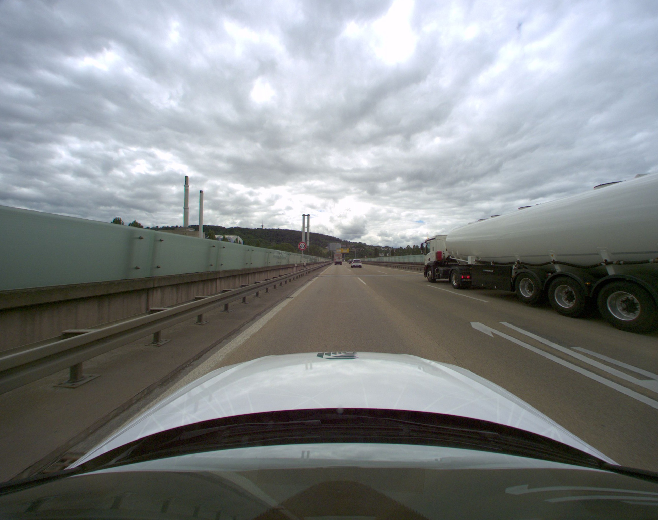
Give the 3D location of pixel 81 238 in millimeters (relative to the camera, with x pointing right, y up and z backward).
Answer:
(-3984, 320, -3892)

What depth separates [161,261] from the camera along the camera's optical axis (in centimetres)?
574

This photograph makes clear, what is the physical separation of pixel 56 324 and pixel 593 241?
34.7 ft

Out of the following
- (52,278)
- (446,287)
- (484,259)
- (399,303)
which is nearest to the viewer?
(52,278)

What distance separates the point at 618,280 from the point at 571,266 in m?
1.21

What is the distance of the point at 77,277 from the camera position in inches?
151

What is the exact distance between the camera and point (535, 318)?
20.5 ft

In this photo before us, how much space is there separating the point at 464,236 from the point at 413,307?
20.7ft

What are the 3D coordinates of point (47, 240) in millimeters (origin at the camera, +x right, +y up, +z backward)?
(-3993, 255, -3433)

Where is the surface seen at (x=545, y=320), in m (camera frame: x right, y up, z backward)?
(5.21, -1.49, -6.05)

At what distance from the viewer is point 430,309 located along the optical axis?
7.44 metres

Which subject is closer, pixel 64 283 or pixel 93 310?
pixel 64 283

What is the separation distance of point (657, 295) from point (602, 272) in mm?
1778

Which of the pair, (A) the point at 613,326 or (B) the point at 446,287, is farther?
(B) the point at 446,287

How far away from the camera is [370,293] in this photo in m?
11.1

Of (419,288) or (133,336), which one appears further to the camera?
(419,288)

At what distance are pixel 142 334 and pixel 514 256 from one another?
10405 mm

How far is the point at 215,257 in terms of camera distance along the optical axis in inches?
320

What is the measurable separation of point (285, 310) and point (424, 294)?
623 cm

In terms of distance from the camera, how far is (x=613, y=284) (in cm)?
534

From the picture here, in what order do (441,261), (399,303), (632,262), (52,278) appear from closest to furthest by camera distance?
(52,278)
(632,262)
(399,303)
(441,261)

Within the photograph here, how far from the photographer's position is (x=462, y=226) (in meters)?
13.4

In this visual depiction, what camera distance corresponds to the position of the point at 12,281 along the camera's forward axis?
311cm
